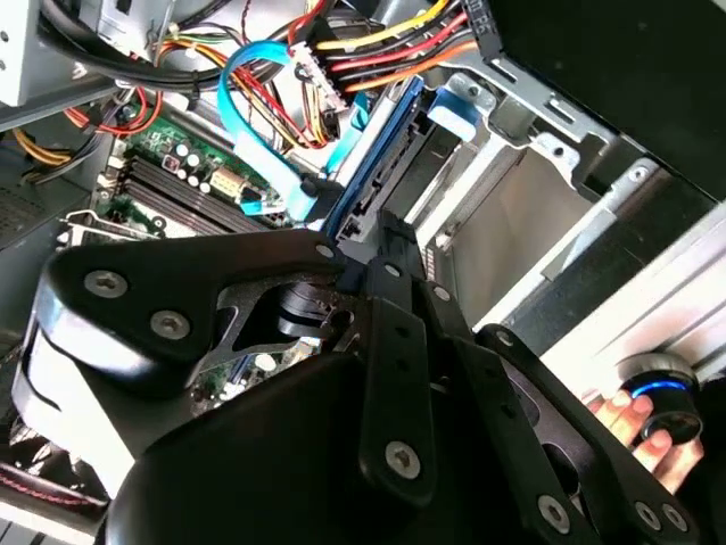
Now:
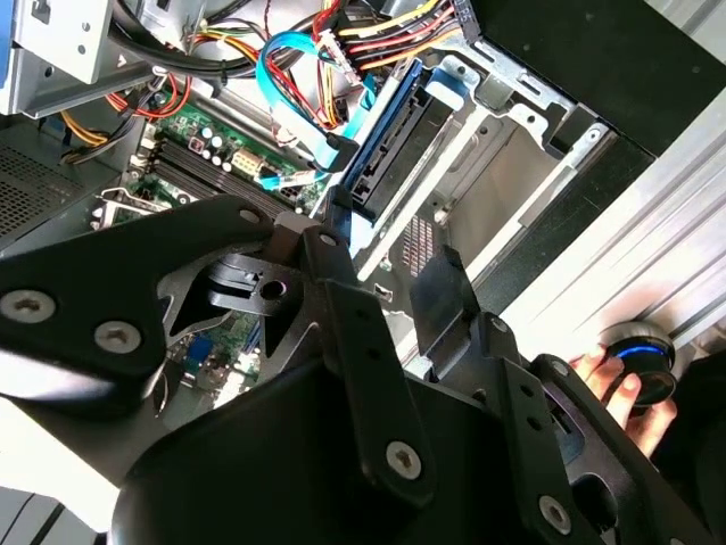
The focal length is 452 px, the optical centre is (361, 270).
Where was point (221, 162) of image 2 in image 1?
[198, 182]
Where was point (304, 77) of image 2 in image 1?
[288, 91]
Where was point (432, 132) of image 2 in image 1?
[436, 165]
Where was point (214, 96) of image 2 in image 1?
[189, 108]
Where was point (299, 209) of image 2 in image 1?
hidden
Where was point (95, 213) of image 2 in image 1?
[60, 238]
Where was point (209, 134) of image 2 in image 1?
[185, 152]
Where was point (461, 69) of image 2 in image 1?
[473, 91]
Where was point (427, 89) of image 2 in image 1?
[430, 115]
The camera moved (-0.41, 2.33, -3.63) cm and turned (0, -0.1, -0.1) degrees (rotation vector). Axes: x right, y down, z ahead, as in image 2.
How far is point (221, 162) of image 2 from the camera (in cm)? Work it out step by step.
Match in image 1: (198, 182)
Lens distortion: small
Without the rotation = (198, 182) rotated by (0, 0.1, 0.1) degrees = (199, 182)
Disparity in x = 199 − 221 = -22 px
Pixels from centre = 199 − 361 = -162 px
Depth = (focal length × move right − pixels from centre × move ahead) / disparity = (452 × (-0.41) − (-162) × (-3.63)) / (-22) = (-185.32 − 588.06) / (-22) = -773.38 / (-22) = 35.2 cm
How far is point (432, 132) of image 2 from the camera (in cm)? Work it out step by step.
Match in image 1: (436, 165)
Lens distortion: small
Without the rotation = (436, 165) rotated by (0, 0.1, 0.1) degrees = (437, 165)
Disparity in y = 165 − 132 = 33 px
Pixels from centre = 165 − 270 = -105 px
Depth = (focal length × move down − pixels from centre × move ahead) / disparity = (452 × 2.33 − (-105) × (-3.63)) / 33 = (1053.16 − 381.15) / 33 = 672.01 / 33 = 20.4 cm
